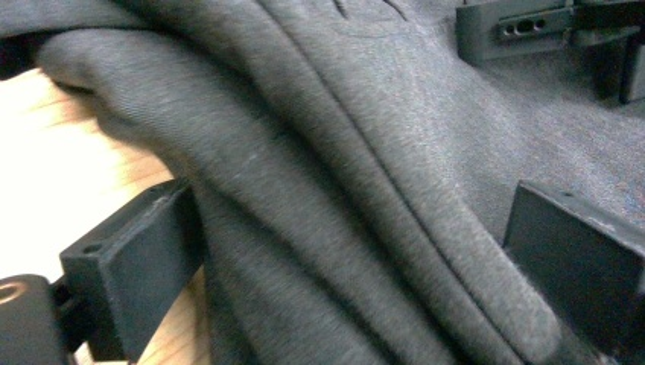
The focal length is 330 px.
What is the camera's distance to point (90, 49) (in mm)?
65

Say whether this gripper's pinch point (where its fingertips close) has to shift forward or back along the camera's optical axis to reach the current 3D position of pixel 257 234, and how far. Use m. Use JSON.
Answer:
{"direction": "back", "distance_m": 0.050}

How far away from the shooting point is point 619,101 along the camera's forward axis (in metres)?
0.136

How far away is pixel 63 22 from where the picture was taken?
6.5cm

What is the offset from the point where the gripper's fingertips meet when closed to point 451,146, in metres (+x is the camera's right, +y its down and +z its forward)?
(0.029, -0.018, -0.013)

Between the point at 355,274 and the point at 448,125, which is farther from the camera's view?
the point at 448,125

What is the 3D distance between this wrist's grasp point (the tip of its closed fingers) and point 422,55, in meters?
0.057

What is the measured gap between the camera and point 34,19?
64 millimetres

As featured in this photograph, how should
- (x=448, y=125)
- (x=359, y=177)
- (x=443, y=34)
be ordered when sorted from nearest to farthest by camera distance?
(x=359, y=177) < (x=448, y=125) < (x=443, y=34)

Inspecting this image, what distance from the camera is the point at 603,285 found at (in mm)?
60

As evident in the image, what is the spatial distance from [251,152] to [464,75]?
0.346 feet

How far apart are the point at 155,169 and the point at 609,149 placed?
0.155 m

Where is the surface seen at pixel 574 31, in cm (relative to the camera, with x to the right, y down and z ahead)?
(9.3, -5.6, 12.1)

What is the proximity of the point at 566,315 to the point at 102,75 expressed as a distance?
106 millimetres

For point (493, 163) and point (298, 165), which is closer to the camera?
point (298, 165)

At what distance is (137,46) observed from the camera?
2.62 inches

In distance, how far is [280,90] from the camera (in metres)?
0.057

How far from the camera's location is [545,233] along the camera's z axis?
0.239 ft

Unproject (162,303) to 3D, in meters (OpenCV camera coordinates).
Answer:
(-0.031, 0.023, 0.064)

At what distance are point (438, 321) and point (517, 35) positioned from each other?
0.125 m

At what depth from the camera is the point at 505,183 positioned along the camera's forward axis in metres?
0.101

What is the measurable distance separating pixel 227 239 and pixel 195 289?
0.023m

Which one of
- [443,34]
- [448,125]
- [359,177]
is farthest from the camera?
[443,34]

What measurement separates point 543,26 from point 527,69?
2.0 cm

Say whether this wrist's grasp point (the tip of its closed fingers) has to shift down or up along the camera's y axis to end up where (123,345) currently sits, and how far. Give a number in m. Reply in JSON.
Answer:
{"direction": "down", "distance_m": 0.020}

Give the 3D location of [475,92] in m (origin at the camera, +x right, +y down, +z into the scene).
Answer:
(0.056, -0.033, 0.120)
